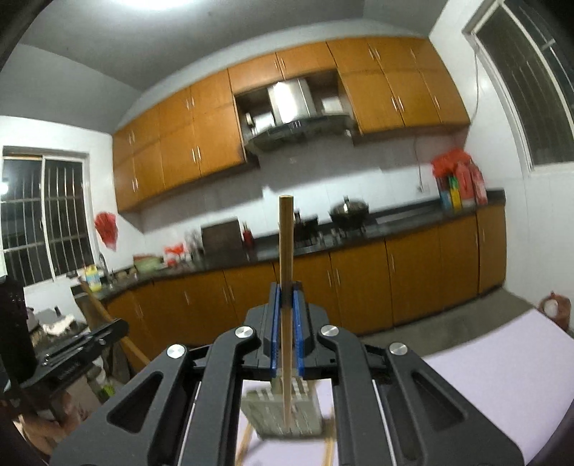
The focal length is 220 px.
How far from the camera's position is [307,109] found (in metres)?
1.583

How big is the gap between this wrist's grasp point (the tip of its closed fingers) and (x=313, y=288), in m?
1.389

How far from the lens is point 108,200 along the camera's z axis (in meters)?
1.846

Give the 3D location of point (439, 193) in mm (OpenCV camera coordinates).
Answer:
(1476, -387, 1751)

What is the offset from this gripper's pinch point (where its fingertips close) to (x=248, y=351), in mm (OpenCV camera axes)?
(-15, 7, -57)

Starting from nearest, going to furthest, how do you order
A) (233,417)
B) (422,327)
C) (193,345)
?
(233,417) → (422,327) → (193,345)

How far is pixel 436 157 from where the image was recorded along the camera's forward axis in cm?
171.8

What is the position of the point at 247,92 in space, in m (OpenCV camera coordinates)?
(-0.339, -1.211, 1.606)

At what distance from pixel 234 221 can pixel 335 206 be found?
0.976 meters

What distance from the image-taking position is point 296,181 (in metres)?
1.981

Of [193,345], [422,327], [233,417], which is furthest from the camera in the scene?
[193,345]

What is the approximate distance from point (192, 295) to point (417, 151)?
2405mm

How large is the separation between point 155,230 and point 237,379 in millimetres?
2734

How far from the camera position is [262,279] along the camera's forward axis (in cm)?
151.7

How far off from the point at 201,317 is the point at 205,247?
2.397 ft

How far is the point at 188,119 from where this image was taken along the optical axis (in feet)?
5.553

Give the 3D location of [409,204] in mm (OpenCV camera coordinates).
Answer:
(1130, -259, 1809)

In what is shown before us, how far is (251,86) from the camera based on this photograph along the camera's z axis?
1570 millimetres

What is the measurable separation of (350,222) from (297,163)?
76.3cm

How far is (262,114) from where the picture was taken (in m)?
1.946

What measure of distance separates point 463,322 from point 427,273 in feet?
1.695

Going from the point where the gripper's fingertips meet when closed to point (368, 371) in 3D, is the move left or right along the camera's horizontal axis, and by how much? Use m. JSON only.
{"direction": "right", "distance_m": 0.024}

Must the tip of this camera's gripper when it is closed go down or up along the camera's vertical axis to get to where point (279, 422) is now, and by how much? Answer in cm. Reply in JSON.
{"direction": "down", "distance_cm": 28.6}

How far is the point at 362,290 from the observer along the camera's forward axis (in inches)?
55.59

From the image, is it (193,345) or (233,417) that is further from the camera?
(193,345)

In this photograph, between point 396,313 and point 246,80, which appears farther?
point 246,80

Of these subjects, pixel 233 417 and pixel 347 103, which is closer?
pixel 233 417
